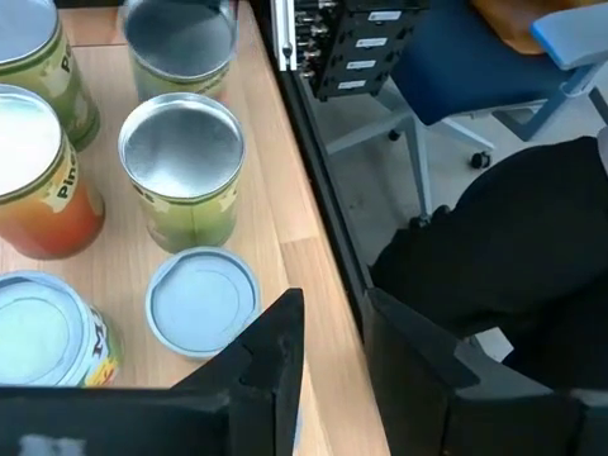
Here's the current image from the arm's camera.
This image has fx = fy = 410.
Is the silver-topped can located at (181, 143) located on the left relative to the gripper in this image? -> yes
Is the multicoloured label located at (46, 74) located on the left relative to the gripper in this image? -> yes
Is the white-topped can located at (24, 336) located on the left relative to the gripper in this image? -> yes
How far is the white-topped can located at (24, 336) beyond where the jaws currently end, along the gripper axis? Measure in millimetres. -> 69 millimetres
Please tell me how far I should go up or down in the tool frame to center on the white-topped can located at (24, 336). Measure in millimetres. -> down: 57 millimetres
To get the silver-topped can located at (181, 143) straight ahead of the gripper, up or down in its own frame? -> up
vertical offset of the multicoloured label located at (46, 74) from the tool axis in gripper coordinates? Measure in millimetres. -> up: 62 millimetres
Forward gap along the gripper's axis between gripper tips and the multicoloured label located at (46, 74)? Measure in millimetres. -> 161 millimetres
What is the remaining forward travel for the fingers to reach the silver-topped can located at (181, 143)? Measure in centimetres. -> 12.9 centimetres
